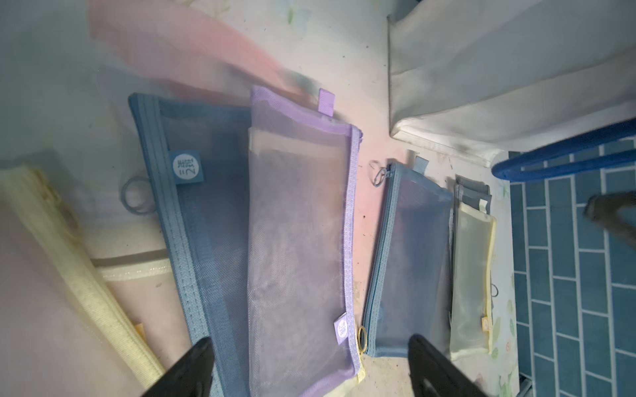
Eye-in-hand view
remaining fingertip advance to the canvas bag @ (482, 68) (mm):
203
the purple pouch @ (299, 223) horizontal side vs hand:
left
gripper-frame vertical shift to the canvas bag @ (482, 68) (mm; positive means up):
108
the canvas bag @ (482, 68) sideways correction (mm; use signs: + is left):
-176
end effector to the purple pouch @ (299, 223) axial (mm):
117
